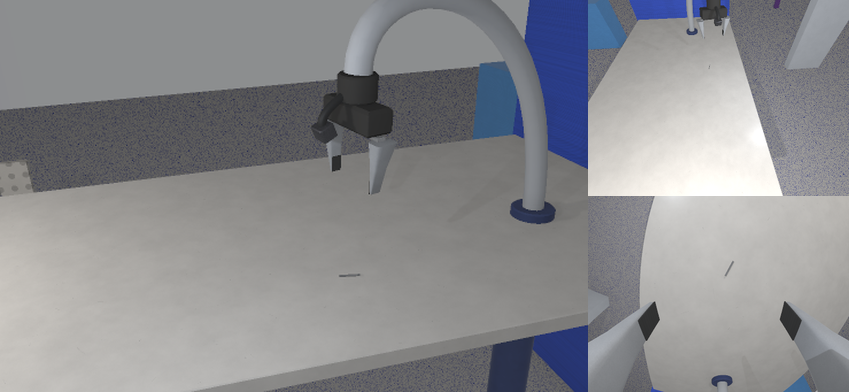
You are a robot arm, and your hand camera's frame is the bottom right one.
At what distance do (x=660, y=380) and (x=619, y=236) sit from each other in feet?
3.570

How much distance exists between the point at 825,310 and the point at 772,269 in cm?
28.9

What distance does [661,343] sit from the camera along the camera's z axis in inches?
14.80

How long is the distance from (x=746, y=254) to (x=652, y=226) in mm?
222

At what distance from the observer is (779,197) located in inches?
8.46

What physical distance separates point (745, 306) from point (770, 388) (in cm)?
62.0

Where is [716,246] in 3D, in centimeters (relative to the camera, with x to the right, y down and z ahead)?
(-0.4, -10.0, 26.4)

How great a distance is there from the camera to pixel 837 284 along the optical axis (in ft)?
1.016

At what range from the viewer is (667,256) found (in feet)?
0.878

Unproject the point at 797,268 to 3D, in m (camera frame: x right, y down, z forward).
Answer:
(0.205, -0.065, 0.287)

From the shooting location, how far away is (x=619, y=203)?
0.651 metres

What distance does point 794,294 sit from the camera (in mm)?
318

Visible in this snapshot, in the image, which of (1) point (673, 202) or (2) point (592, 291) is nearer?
(1) point (673, 202)

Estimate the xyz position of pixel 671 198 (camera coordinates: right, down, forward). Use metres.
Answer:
(-0.103, -0.205, 0.212)

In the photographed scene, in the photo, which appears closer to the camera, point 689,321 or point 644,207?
point 689,321

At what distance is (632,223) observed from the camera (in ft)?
2.445

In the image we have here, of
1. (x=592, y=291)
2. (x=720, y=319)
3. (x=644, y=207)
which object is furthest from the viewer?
(x=592, y=291)

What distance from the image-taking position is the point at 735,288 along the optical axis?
30.5 cm

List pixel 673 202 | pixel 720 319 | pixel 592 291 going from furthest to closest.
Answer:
pixel 592 291
pixel 720 319
pixel 673 202

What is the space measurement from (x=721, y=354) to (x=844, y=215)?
0.623 metres

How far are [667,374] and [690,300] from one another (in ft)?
1.326

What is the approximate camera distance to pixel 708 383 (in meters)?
0.493

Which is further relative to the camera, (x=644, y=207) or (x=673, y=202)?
(x=644, y=207)
